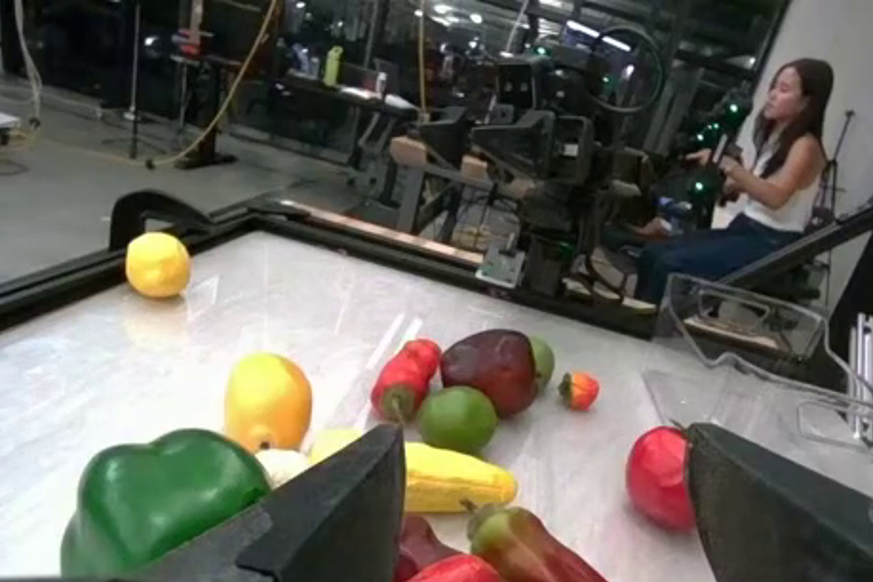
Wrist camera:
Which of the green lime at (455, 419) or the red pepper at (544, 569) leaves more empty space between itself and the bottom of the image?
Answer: the green lime
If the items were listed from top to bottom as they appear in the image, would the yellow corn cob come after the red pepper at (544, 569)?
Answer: no
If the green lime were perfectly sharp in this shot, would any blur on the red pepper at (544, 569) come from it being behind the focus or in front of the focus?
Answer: in front of the focus
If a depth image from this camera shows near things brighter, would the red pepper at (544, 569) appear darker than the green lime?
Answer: no
